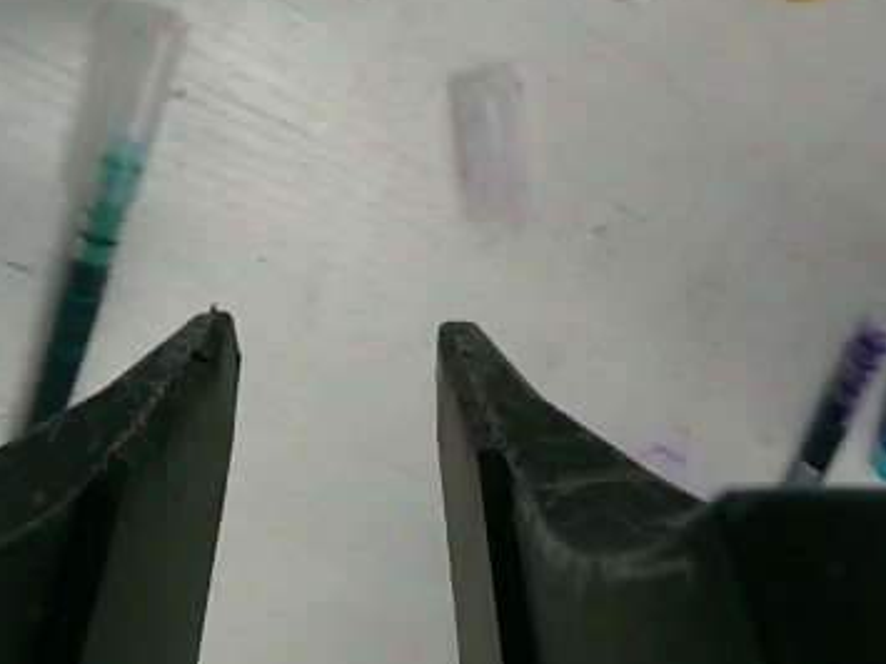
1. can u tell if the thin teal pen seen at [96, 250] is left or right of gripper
left
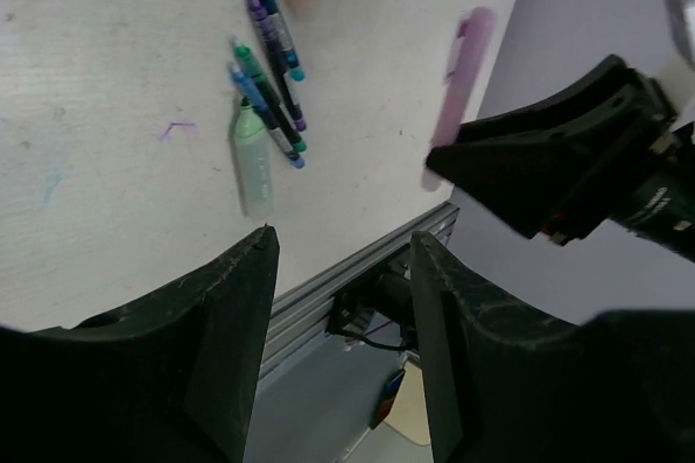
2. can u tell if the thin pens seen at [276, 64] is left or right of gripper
left
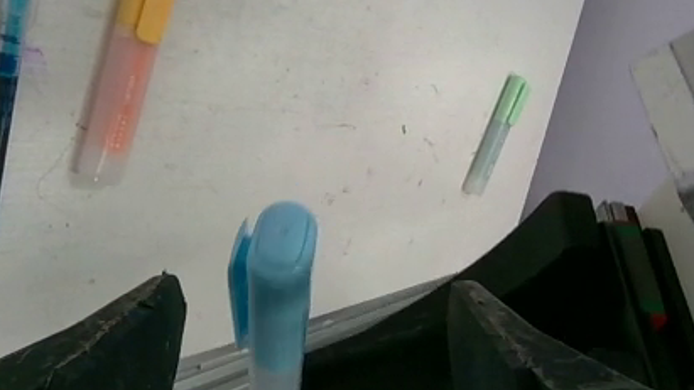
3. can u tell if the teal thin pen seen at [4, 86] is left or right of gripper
left
